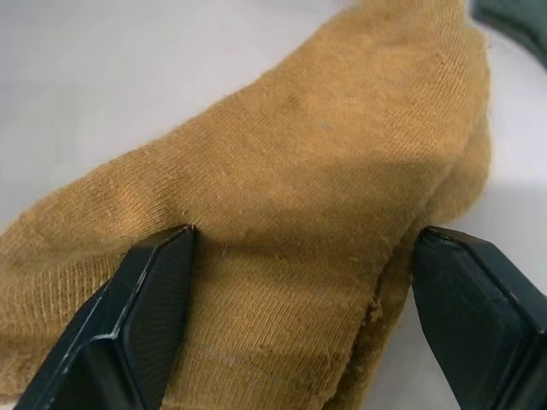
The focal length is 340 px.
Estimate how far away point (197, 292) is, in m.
0.09
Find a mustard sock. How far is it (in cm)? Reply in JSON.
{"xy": [282, 196], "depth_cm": 9.3}
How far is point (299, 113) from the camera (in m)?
0.11
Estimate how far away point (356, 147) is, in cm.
9.6
